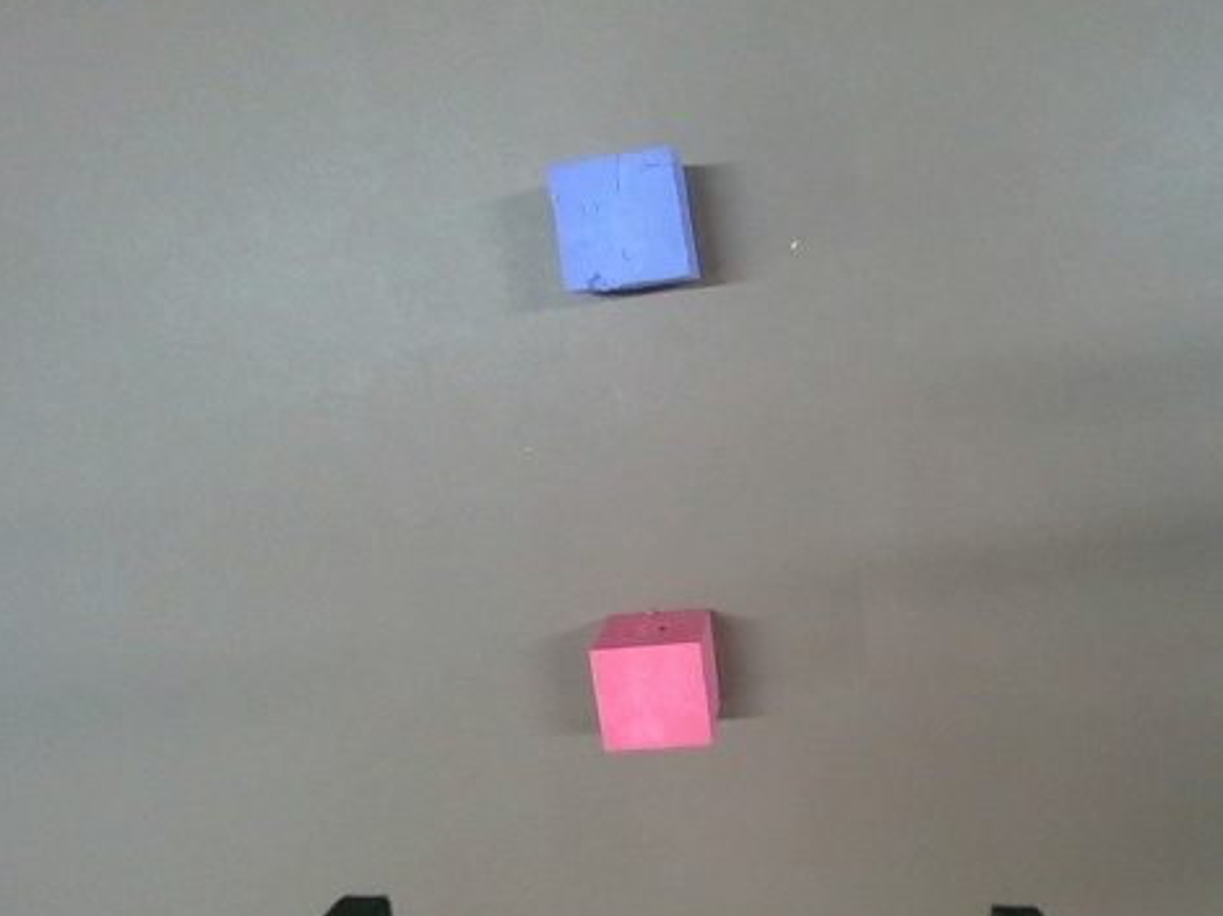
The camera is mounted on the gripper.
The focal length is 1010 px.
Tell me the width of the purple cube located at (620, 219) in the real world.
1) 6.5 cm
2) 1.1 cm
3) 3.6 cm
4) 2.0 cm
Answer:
1
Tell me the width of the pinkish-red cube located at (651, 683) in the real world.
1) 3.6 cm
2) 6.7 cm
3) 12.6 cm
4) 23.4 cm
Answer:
2
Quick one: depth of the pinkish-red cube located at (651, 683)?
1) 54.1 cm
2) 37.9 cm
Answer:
1
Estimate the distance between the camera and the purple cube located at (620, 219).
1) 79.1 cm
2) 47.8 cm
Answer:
2
